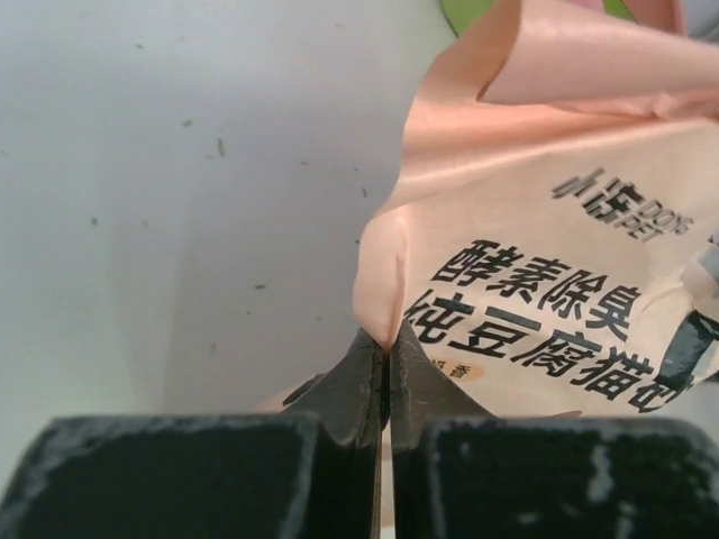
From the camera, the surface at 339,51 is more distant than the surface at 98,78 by 4.6 in.
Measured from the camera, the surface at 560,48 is 3.7 in away.
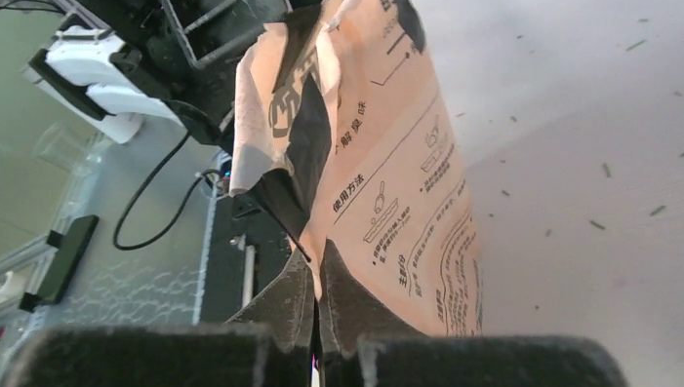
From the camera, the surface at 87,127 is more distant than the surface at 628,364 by 23.7 in.
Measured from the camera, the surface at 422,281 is 7.6 in away.
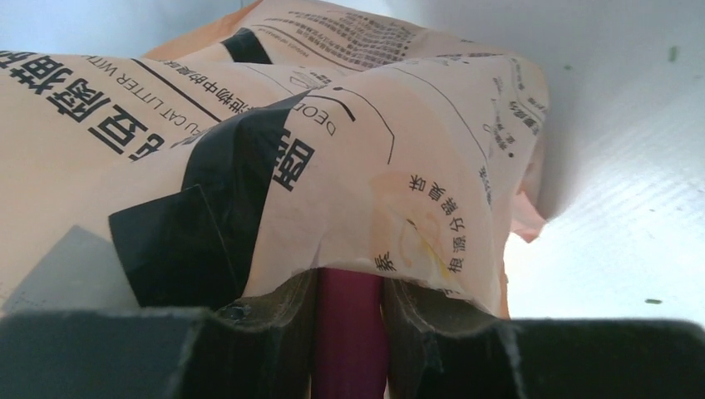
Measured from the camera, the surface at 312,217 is 3.8 in away.
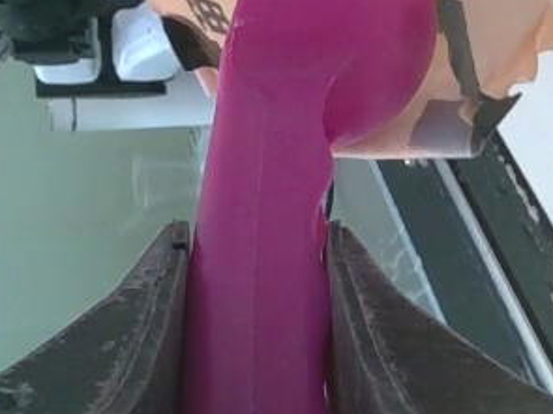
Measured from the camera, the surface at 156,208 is 42.3 in away.
